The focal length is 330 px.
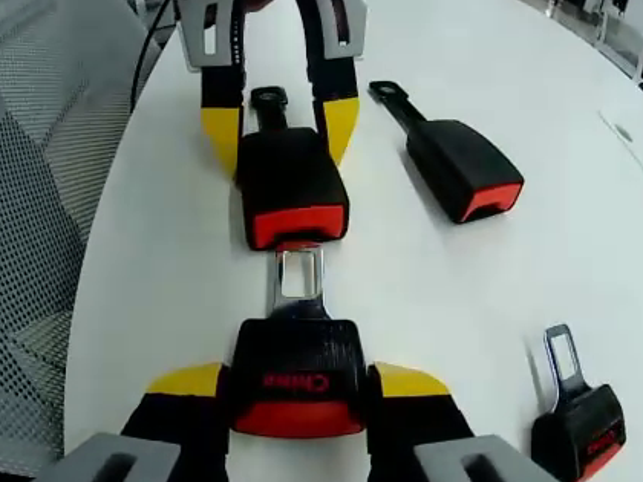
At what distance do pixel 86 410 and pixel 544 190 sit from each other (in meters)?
0.342

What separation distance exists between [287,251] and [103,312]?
10.3cm

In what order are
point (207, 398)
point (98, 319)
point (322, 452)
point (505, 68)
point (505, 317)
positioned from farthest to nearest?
point (505, 68) > point (505, 317) > point (98, 319) > point (322, 452) > point (207, 398)

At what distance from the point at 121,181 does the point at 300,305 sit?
0.509 feet

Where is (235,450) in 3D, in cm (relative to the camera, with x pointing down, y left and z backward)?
(8.9, 3.3, -11.2)

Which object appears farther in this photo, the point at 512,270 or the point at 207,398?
the point at 512,270

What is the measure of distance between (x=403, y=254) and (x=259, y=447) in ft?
0.401

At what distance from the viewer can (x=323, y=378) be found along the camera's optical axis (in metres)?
0.109

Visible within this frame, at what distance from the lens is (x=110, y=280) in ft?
0.490

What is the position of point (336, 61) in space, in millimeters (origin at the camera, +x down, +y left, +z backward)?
(-96, -10, -156)

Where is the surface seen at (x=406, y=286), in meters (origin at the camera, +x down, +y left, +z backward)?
(0.024, -0.045, -0.165)

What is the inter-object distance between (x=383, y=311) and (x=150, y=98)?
27.2 centimetres

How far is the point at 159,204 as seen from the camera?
183 millimetres

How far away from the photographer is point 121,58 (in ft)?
0.852

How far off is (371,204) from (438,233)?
0.045 metres

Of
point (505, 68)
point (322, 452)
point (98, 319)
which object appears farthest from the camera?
point (505, 68)

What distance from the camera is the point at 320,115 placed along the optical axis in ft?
0.570

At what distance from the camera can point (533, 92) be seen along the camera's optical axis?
0.340 m

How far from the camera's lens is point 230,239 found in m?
0.173

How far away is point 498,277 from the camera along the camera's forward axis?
0.173 meters

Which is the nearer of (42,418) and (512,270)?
(42,418)

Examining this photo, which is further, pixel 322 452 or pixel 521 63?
pixel 521 63

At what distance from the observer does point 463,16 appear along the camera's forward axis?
1.657ft
